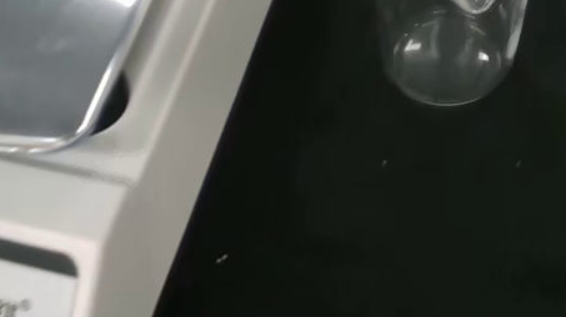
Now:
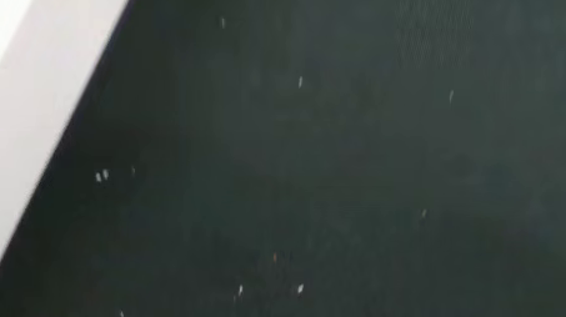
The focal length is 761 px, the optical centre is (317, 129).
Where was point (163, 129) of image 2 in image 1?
[271, 212]
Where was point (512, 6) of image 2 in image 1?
[564, 82]
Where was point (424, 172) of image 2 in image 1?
[503, 232]
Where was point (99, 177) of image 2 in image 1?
[221, 258]
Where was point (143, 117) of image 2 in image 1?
[253, 204]
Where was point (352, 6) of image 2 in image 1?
[423, 94]
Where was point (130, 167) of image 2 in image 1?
[247, 248]
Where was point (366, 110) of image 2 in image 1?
[445, 182]
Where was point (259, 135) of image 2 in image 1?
[354, 211]
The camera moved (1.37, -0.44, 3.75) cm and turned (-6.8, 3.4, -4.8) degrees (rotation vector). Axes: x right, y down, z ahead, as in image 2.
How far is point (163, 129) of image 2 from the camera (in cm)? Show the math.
Match in image 1: (271, 212)
Lens distortion: small
Corrected for the turn = (271, 212) rotated by (6.8, -3.4, 4.8) degrees = (223, 116)
Parallax in x = 223 - 163 = 60 px
Pixels from centre = 223 - 317 = -94 px
Depth = (focal length × move right - pixels from centre × move ahead) / parallax = (761 × 1.37 - (-94) × 3.75) / 60 = (1042.57 - (-352.5)) / 60 = 1395.07 / 60 = 23.3 cm
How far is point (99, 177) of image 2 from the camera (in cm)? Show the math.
Match in image 1: (221, 258)
Lens distortion: small
Corrected for the turn = (221, 258) rotated by (6.8, -3.4, 4.8) degrees = (169, 157)
Parallax in x = 169 - 99 = 70 px
Pixels from centre = 169 - 317 = -148 px
Depth = (focal length × move right - pixels from centre × move ahead) / parallax = (761 × 1.37 - (-148) × 3.75) / 70 = (1042.57 - (-555)) / 70 = 1597.57 / 70 = 22.8 cm
